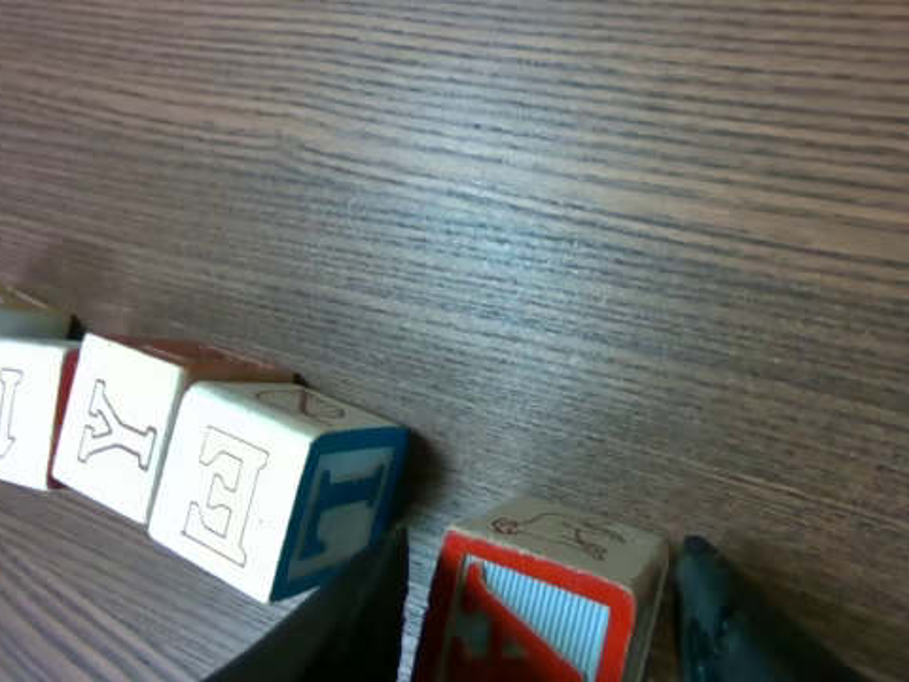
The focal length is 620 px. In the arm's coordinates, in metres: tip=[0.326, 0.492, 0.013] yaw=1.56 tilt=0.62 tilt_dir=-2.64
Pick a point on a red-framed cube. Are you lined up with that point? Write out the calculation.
Red-framed cube: pixel (512, 616)
Where the gripper would land if lowered straight down: (539, 565)
Gap right in the picture ~ 0.000 m
Gap up in the picture ~ -0.005 m
Picture right, in the arm's axes = (cos(yaw), sin(yaw)) = (cos(1.56), sin(1.56)) = (0.011, 1.000)
Picture up, in the arm's axes = (-sin(yaw), cos(yaw)) = (-1.000, 0.011)
Move = gap right * picture right + gap up * picture up = 0.000 * (0.011, 1.000) + (-0.005) * (-1.000, 0.011) = (0.005, 0.000) m
Goal = tip + move = (0.326, 0.492) + (0.005, 0.000) = (0.331, 0.492) m
Distance to move = sqrt(0.005**2 + 0.000**2) = 0.005 m
Lined up (within 0.02 m)? 0.005 < 0.02, so yes
